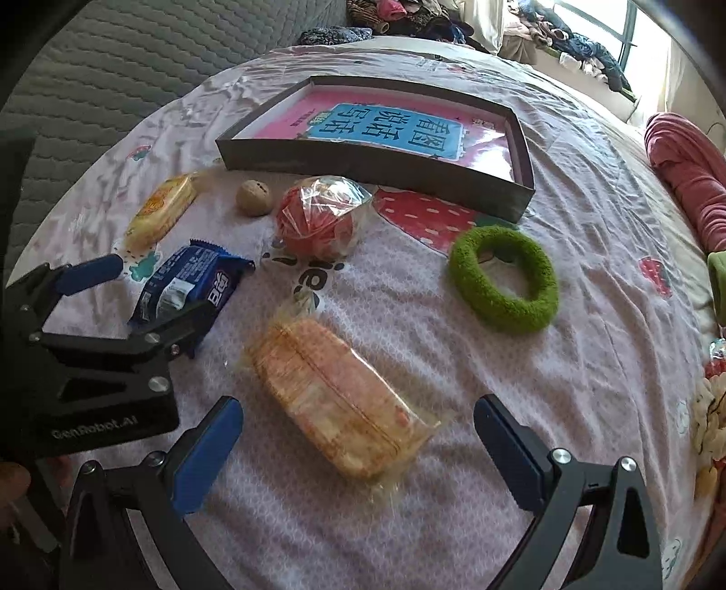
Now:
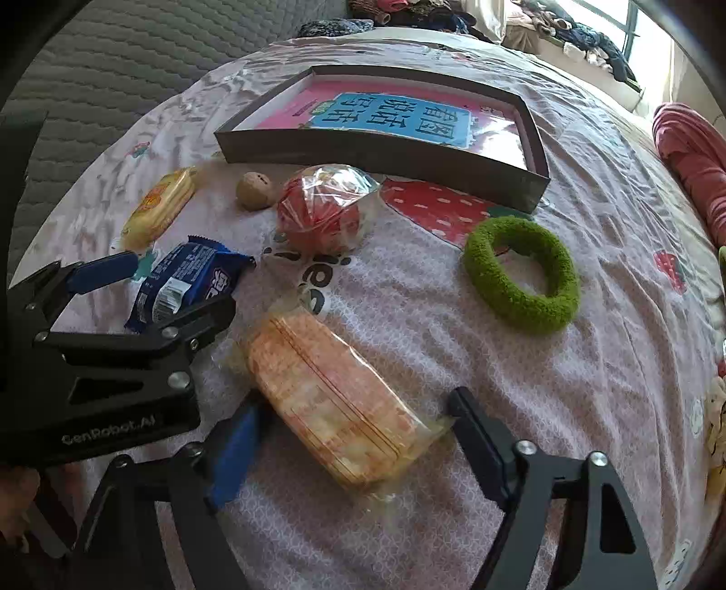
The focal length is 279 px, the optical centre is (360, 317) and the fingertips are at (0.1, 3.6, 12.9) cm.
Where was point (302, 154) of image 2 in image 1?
[299, 163]
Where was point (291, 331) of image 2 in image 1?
[295, 337]
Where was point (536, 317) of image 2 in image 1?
[516, 319]
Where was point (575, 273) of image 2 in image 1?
[555, 278]
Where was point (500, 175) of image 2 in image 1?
[487, 186]
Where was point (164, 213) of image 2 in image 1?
[167, 216]
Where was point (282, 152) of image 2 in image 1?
[280, 161]
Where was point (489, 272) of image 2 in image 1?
[472, 277]
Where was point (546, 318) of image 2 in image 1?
[526, 320]
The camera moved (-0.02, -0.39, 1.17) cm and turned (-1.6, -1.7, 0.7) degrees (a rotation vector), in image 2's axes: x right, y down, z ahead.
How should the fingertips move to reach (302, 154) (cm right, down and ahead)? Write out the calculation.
Same point in image 1: (299, 163)
Lens distortion: too large to triangulate
Estimated depth: about 21.0 cm
Right of the camera: about -5.1 cm
Down from the camera: about -14.2 cm
From the fingertips = (right, down, depth) - fingertips = (-5.1, -14.2, 21.0) - (0.1, 3.6, 12.9) = (-5.2, -17.8, 8.1) cm
Would the fingertips close on that exact spot? no
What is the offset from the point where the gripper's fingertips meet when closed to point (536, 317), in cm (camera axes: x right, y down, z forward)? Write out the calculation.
Same point in image 1: (516, 319)
Lens distortion: too large to triangulate
Estimated depth: about 11.8 cm
Right of the camera: about 8.7 cm
Down from the camera: about 0.0 cm
From the fingertips = (right, down, depth) - fingertips = (8.7, 0.0, 11.8) - (0.1, 3.6, 12.9) = (8.6, -3.6, -1.1) cm
Would the fingertips close on that exact spot? no
